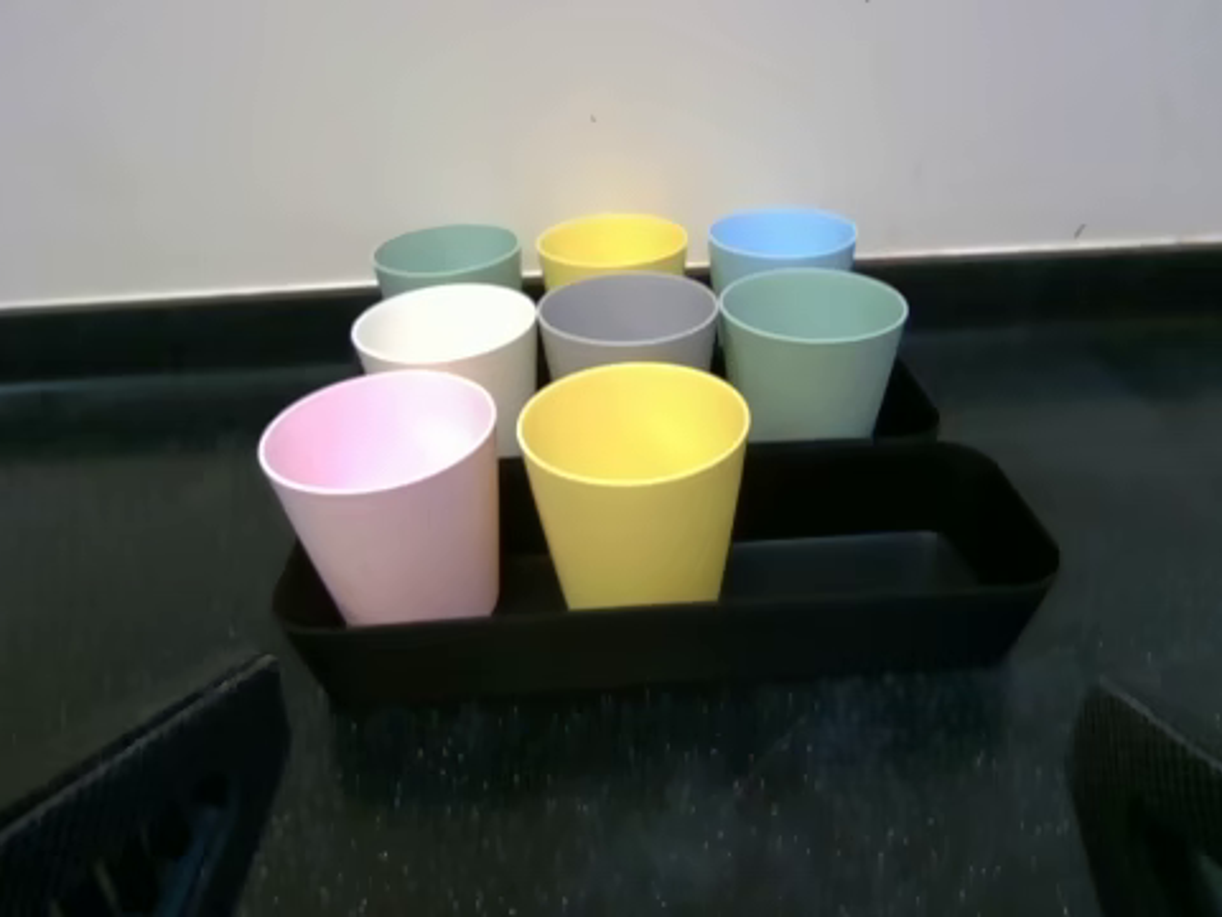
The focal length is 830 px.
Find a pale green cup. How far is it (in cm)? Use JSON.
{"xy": [813, 319], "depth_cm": 37.1}
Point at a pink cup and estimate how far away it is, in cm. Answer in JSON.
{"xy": [378, 457], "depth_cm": 30.2}
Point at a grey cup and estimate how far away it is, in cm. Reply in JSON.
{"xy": [619, 317], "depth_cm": 37.8}
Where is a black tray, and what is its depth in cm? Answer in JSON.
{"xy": [892, 569], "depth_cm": 33.2}
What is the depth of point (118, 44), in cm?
42.7
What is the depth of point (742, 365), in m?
0.336
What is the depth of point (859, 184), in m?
0.470
